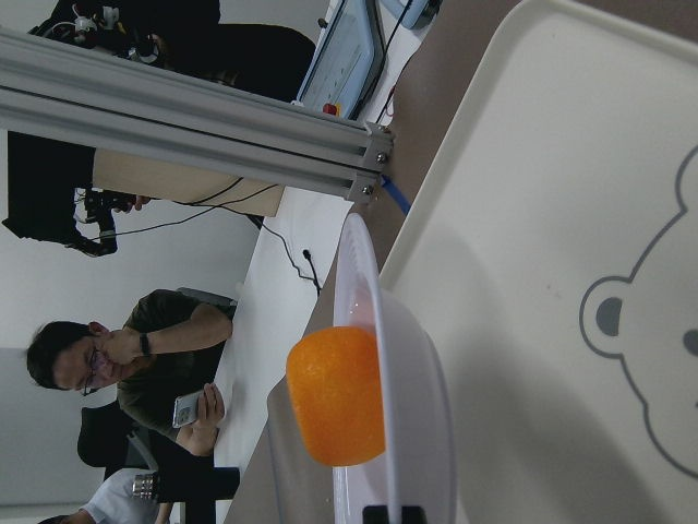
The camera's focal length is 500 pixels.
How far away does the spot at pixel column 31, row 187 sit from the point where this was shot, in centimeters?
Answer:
Depth: 96 centimeters.
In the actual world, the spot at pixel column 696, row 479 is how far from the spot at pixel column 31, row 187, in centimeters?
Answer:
About 109 centimeters.
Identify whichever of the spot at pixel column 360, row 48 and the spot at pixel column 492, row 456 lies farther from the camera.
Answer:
The spot at pixel column 360, row 48 is more distant.
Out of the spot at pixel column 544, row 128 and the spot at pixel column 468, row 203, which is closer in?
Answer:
The spot at pixel column 544, row 128 is closer.
